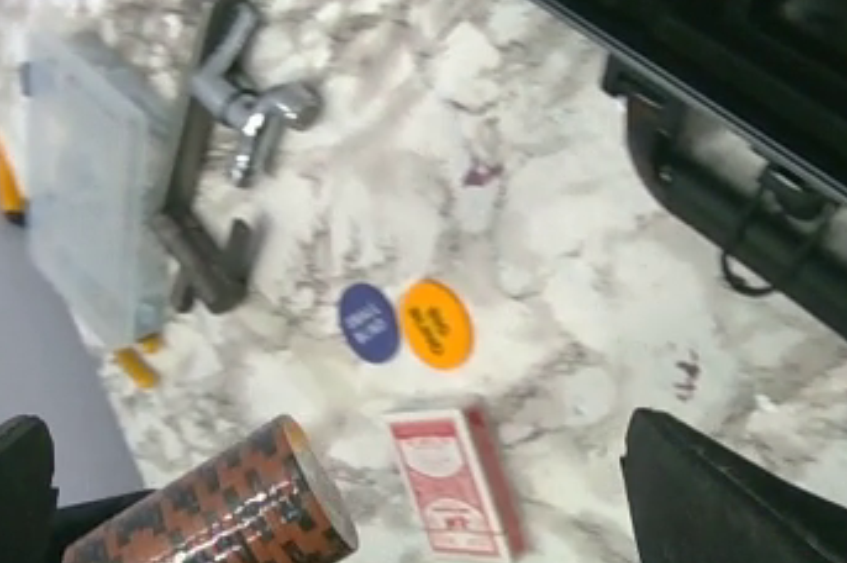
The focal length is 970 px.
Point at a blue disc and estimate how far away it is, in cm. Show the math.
Location: (366, 317)
Edge pixels: (360, 282), (376, 362)
Apparent span = sqrt((376 - 360)^2 + (362 - 282)^2) = 82 px
Real span ≈ 4.8 cm
Distance from the camera = focal length * real span / apparent span = 970 * 4.8 / 82 = 56.8 cm
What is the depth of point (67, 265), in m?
0.739
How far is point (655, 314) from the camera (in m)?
0.416
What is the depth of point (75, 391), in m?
0.900
